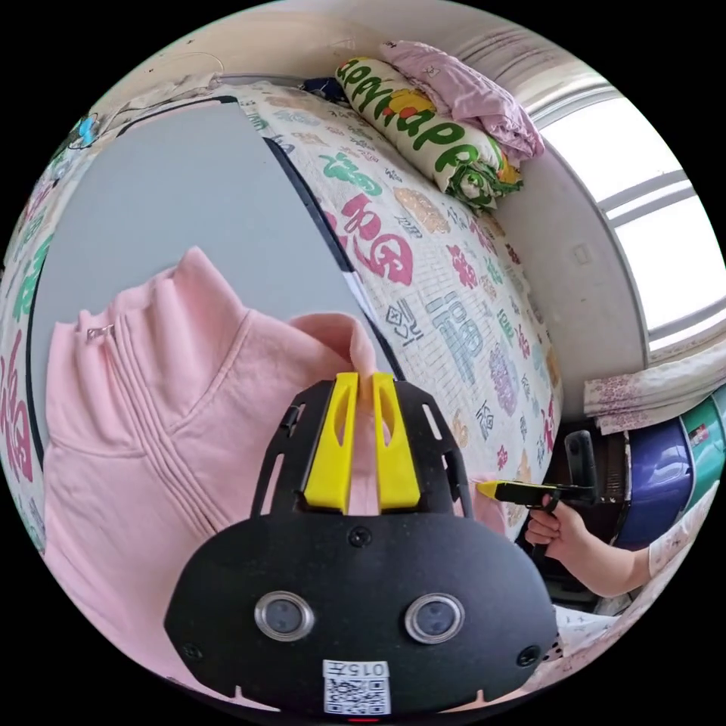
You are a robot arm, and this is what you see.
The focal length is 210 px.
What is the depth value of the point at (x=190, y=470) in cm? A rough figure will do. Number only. 11
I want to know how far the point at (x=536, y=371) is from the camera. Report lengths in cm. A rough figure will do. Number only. 56
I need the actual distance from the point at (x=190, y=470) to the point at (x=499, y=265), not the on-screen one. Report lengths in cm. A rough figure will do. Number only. 88
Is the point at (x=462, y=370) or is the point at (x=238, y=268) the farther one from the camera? point at (x=462, y=370)
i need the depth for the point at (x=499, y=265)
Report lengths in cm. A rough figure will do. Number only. 60
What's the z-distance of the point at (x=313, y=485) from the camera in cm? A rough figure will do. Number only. 6
